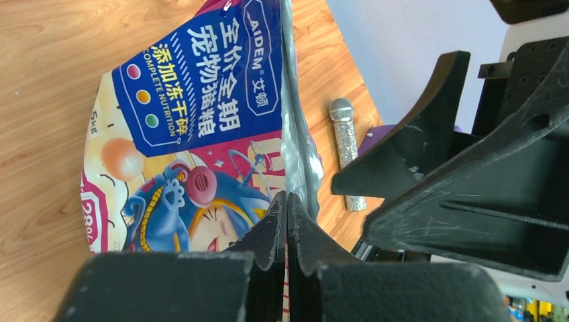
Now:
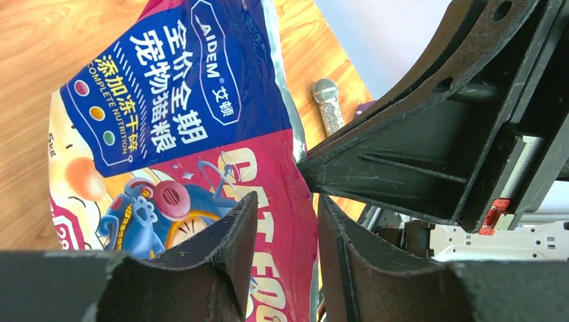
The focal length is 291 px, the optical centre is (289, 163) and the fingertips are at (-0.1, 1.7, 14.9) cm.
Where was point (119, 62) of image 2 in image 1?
[173, 50]
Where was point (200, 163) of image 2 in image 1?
[230, 152]
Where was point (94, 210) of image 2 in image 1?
[123, 190]
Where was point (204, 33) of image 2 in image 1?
[253, 29]
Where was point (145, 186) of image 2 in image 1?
[183, 169]
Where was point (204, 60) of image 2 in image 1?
[253, 54]
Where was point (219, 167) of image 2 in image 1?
[249, 156]
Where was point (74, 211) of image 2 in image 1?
[102, 189]
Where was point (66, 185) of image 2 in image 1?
[99, 163]
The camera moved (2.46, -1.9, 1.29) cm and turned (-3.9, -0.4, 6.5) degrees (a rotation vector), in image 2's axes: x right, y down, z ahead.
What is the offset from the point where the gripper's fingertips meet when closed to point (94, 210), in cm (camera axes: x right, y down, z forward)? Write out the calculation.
Same point in image 1: (123, 190)
Lens distortion: small
Corrected for the turn = (123, 190) rotated by (3.9, 0.4, -6.5) degrees = (130, 188)
Shift in x = 130 - 94 = 36 px
Pixels from centre = 130 - 289 = -159 px
Depth = (focal length * move right - pixels from centre * move ahead) / shift = (291 * 2.46 - (-159) * 1.29) / 36 = (715.86 - (-205.11)) / 36 = 920.97 / 36 = 25.6 cm
Right of the camera ≈ -17.3 cm
Down from the camera ≈ 4.2 cm
From the fingertips = (right, down, depth) - fingertips = (-17.3, 4.2, 25.6) - (-0.1, 1.7, 14.9) = (-17.2, 2.5, 10.7) cm
Between the fingers? no
